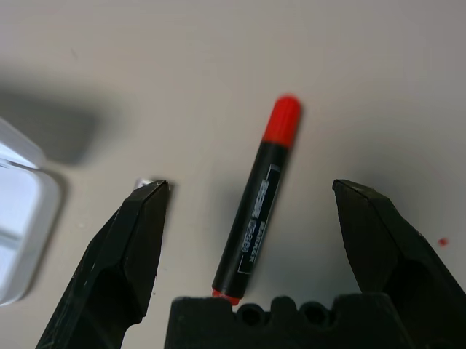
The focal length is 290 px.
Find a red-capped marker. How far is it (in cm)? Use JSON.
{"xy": [246, 236], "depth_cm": 15.8}
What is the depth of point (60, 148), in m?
0.200
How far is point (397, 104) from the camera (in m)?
0.173
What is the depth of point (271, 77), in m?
0.187
